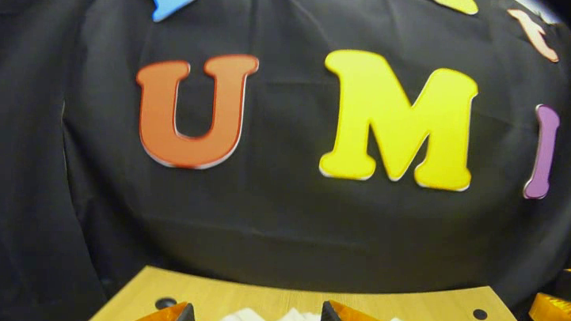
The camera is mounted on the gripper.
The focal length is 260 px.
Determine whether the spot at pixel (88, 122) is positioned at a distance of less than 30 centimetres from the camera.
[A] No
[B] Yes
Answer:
A
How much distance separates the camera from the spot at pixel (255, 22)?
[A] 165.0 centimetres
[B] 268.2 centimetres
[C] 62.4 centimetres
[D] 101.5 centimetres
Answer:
C
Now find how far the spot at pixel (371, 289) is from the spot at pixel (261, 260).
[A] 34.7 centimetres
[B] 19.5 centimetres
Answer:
A
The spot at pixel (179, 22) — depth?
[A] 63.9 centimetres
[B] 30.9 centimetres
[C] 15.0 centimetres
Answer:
A
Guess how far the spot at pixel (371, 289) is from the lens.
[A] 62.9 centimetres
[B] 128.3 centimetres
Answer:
A
